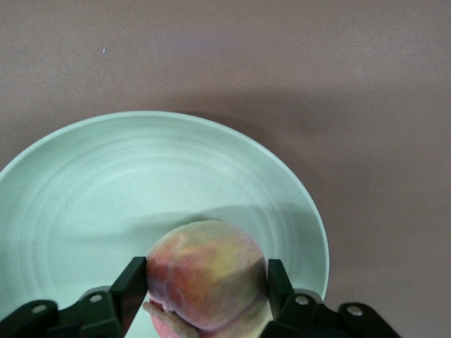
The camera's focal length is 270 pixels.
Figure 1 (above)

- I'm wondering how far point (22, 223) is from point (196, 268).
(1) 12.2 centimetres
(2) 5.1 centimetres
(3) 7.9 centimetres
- (1) 12.2 centimetres
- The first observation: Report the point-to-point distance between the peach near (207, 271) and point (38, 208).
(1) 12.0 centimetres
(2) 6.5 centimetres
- (1) 12.0 centimetres
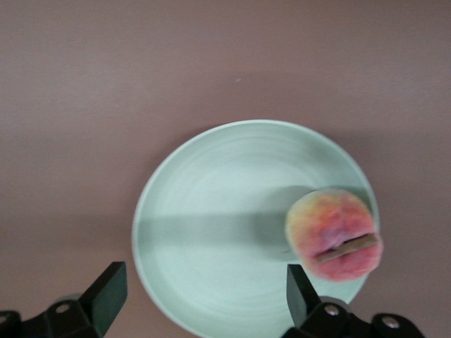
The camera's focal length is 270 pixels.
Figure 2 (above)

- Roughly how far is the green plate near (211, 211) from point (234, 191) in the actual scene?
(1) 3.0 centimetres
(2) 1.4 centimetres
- (1) 3.0 centimetres
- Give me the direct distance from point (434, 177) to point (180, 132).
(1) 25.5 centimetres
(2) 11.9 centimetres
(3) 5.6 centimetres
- (1) 25.5 centimetres
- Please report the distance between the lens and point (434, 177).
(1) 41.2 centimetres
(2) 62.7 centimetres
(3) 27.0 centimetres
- (3) 27.0 centimetres
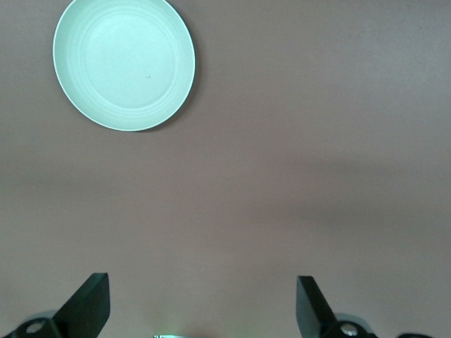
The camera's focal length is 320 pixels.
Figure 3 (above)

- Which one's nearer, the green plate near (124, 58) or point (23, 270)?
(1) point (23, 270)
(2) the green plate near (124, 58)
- (2) the green plate near (124, 58)
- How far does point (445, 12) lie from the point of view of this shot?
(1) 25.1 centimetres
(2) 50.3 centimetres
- (2) 50.3 centimetres
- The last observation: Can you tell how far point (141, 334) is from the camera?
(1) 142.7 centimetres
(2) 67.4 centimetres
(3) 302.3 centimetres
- (2) 67.4 centimetres
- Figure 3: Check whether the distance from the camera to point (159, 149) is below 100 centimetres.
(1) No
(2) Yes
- (2) Yes
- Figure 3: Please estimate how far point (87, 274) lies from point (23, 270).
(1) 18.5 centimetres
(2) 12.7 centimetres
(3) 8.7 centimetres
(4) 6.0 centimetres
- (2) 12.7 centimetres
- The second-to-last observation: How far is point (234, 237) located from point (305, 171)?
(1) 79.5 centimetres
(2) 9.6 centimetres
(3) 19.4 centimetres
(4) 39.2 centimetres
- (2) 9.6 centimetres
